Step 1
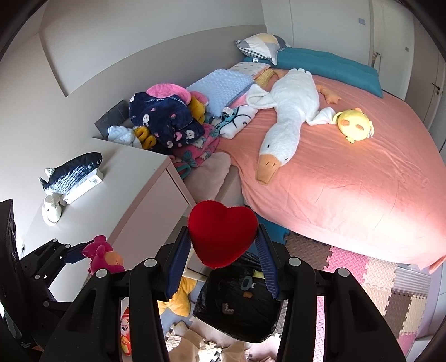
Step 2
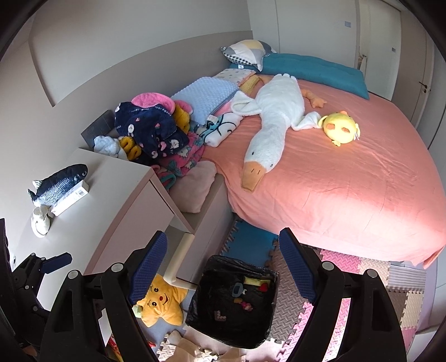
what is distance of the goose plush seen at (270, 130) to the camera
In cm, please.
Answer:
about 63.7 centimetres
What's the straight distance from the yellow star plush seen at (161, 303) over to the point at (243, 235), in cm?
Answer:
about 61.6 centimetres
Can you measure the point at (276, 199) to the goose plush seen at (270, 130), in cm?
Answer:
about 27.5 centimetres
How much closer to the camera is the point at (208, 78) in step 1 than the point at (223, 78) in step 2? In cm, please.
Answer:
29.5 centimetres
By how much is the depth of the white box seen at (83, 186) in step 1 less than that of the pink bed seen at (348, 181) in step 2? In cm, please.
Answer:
24.4 centimetres
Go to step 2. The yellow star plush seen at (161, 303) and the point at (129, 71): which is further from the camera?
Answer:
the yellow star plush seen at (161, 303)
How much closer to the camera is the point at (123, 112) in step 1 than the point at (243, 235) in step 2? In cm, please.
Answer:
36.1 centimetres
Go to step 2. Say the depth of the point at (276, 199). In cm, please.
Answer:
about 66.7 centimetres
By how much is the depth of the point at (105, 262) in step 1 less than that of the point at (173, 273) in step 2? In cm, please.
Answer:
37.1 centimetres
